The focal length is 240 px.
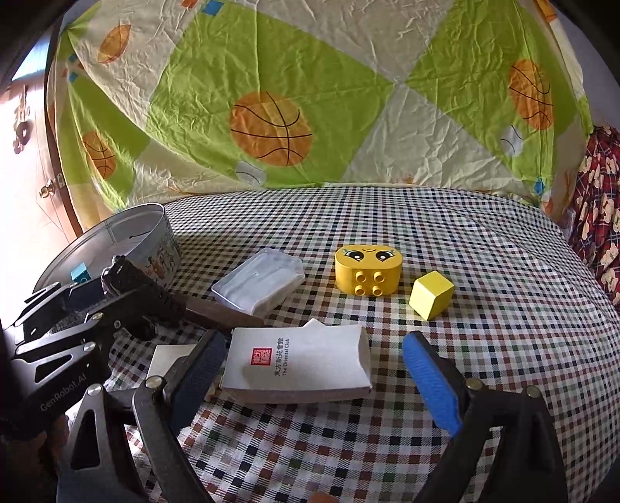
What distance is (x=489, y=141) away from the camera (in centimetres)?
32.0

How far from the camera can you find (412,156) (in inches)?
15.29

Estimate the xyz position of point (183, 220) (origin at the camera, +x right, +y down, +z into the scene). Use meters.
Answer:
(-0.250, -0.089, 0.408)

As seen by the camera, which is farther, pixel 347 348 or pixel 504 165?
pixel 504 165

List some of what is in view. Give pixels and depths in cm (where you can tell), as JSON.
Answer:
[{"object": "yellow cube", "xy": [431, 295], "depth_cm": 16.9}, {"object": "yellow face brick", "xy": [367, 271], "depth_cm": 19.9}, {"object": "clear plastic box", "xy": [259, 284]}, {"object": "basketball-print sheet", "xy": [271, 127], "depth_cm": 38.2}, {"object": "checkered tablecloth", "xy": [484, 247], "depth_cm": 26.1}, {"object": "brown bar", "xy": [220, 315], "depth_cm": 17.6}]

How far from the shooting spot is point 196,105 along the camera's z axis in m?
0.350

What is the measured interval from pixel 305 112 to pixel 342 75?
3.83 inches

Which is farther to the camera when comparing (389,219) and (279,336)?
(389,219)

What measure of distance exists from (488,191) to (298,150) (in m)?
0.395

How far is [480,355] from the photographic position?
145 mm

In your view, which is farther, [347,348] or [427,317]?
[427,317]

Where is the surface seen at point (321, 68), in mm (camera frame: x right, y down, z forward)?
(15, -337, 301)

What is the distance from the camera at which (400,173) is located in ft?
1.372

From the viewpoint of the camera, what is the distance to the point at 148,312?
13.4cm

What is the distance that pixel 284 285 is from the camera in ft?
0.682

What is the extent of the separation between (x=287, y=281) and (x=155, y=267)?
153 millimetres

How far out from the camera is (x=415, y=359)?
0.097 m

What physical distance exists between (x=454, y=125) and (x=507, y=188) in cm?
17.5
